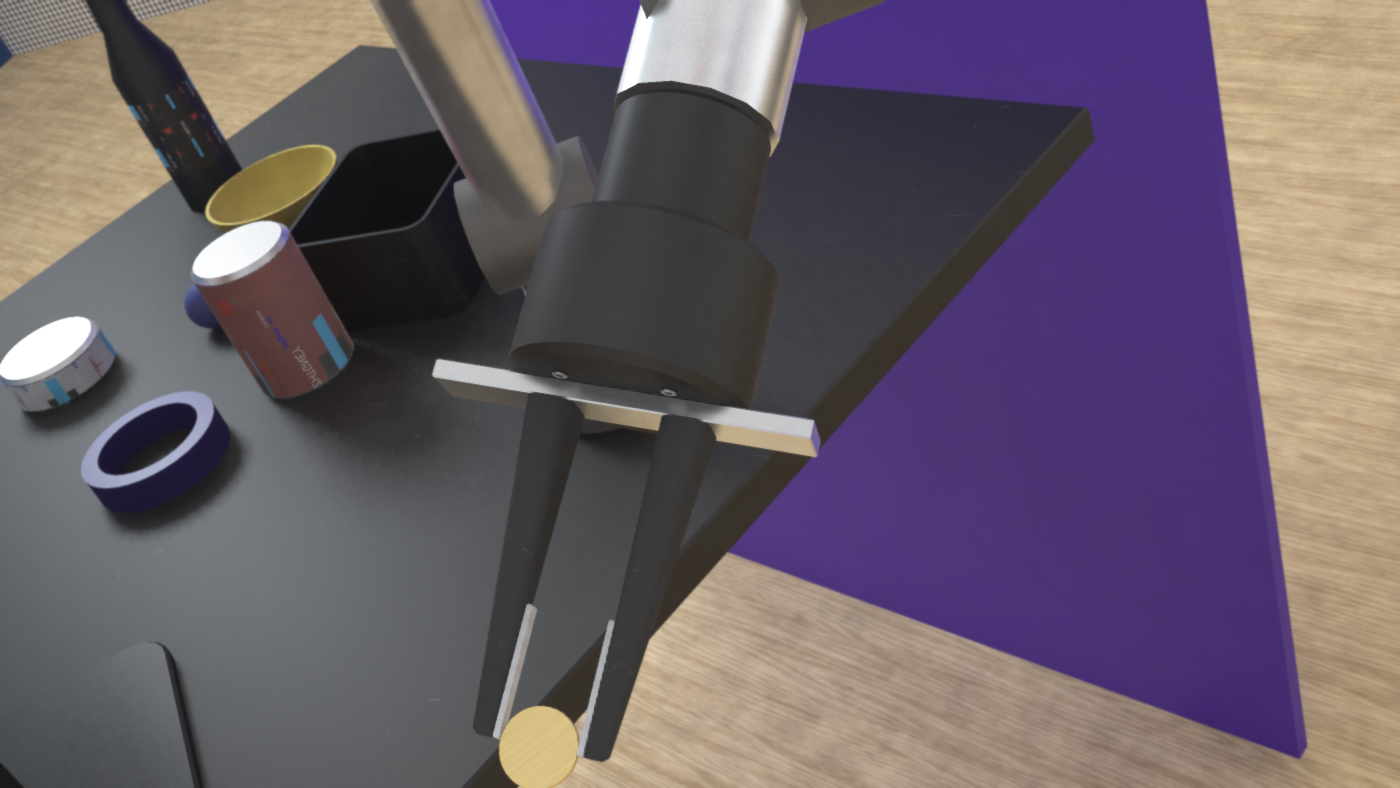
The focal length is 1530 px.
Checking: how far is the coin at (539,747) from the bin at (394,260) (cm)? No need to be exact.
71 centimeters

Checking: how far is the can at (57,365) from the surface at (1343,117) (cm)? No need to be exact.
210 centimeters

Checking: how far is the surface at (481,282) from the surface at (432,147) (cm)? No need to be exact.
13 centimeters

